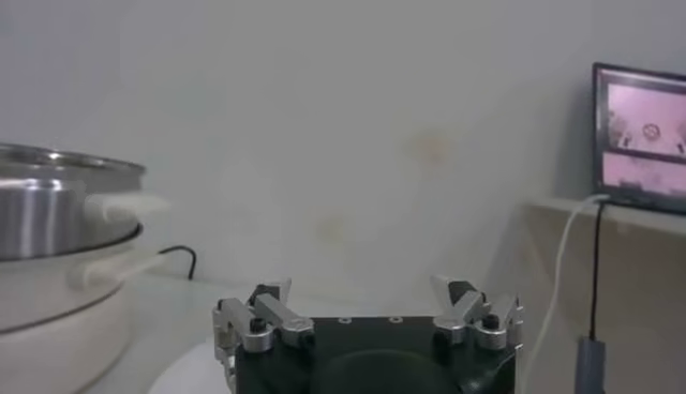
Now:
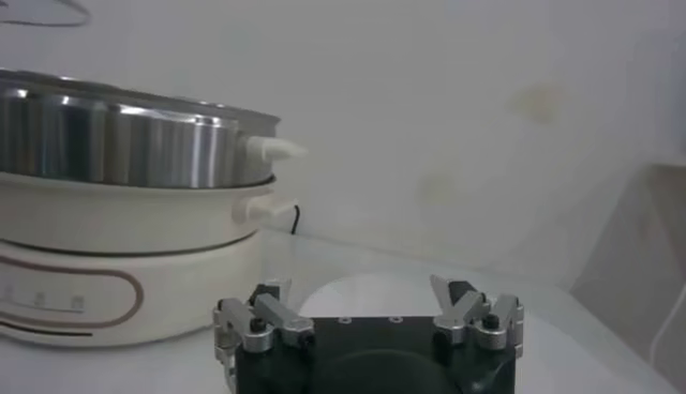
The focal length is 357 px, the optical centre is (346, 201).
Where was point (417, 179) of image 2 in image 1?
[317, 219]
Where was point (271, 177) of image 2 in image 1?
[137, 230]
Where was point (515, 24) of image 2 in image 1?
[403, 73]
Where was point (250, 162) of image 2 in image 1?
[94, 223]
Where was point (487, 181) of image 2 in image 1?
[384, 221]
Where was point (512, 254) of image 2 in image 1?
[411, 290]
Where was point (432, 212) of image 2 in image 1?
[333, 252]
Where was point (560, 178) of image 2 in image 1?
[450, 217]
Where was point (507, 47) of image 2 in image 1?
[398, 95]
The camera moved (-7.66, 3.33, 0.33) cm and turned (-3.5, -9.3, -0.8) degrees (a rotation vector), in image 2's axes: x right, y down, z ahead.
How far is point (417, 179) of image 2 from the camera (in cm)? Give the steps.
Match in image 1: (317, 219)
Lens distortion: small
With the camera's turn undone = (317, 219) rotated by (3.5, 9.3, 0.8) degrees = (375, 197)
Disparity in x = 375 - 417 = -42 px
Pixels from centre = 375 - 346 = 29 px
Depth = (focal length × move right - pixels from centre × move ahead) / disparity = (357 × (-7.66) - 29 × 0.33) / (-42) = (-2734.62 - 9.57) / (-42) = -2744.19 / (-42) = 65.3 cm
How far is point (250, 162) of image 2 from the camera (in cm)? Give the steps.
Match in image 1: (94, 223)
Lens distortion: small
With the camera's turn undone = (94, 223) rotated by (3.5, 9.3, 0.8) degrees = (173, 197)
Disparity in x = 173 - 250 = -77 px
Pixels from centre = 173 - 346 = -173 px
Depth = (focal length × move right - pixels from centre × move ahead) / disparity = (357 × (-7.66) - (-173) × 0.33) / (-77) = (-2734.62 - (-57.09)) / (-77) = -2677.53 / (-77) = 34.8 cm
